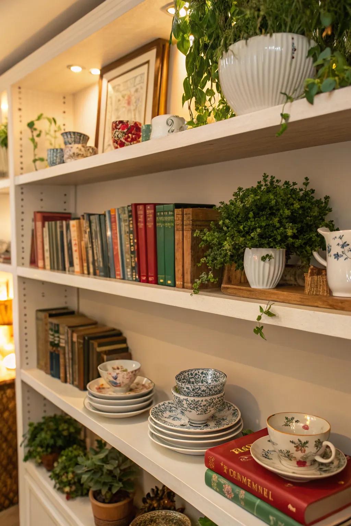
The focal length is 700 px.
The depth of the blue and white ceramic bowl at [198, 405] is 131cm.
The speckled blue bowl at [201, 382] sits 142cm from the camera.
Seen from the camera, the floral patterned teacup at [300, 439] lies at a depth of 111cm.
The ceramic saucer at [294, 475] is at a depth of 110cm.
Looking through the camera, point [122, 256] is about 155cm away.
